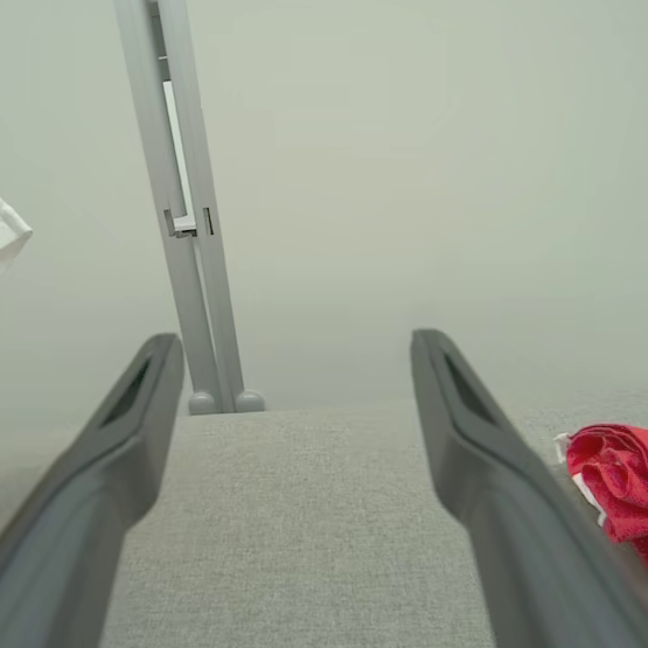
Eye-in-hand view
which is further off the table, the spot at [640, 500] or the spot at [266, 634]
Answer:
spot at [640, 500]
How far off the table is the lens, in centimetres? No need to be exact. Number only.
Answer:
23
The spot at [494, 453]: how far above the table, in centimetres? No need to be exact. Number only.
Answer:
19
